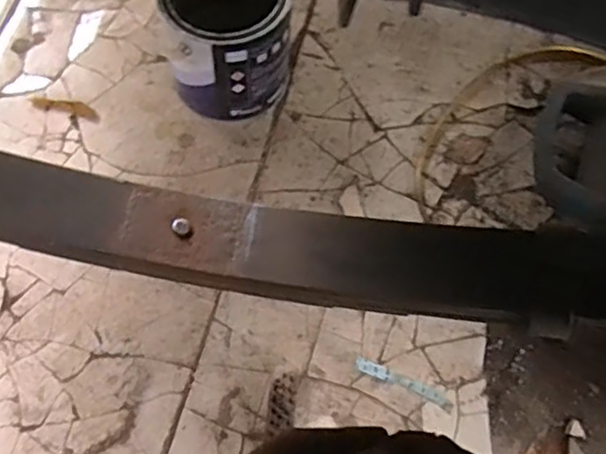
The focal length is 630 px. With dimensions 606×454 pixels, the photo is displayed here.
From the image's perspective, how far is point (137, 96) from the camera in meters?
0.791

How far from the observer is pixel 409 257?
1.568 ft

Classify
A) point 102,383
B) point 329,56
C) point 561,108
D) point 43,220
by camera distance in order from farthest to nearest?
1. point 329,56
2. point 561,108
3. point 102,383
4. point 43,220

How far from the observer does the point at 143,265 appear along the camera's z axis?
469 millimetres

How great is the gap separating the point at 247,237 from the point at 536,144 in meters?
0.439

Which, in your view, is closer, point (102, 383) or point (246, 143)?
point (102, 383)

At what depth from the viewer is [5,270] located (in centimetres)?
70.1

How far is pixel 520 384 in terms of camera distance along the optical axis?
2.300ft

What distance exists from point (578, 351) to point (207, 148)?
481mm

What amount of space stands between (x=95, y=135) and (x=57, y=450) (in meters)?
0.373

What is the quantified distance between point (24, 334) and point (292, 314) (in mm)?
299

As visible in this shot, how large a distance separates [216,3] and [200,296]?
0.349m

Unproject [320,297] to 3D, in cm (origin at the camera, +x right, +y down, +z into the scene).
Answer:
(1.3, 5.3, 47.8)

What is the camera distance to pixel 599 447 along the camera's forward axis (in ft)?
2.218

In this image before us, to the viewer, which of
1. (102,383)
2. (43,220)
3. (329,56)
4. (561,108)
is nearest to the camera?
(43,220)

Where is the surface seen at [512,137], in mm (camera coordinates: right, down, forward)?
(250, -107, 788)

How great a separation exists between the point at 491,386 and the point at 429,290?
0.279 meters

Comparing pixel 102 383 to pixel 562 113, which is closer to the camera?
pixel 102 383

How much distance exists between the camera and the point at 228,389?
67.0 centimetres

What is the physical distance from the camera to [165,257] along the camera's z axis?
0.468 meters

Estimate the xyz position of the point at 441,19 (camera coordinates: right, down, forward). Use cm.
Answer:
(17.6, -26.8, 84.2)

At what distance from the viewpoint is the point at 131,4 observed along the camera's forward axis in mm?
841

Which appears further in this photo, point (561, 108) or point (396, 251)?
point (561, 108)
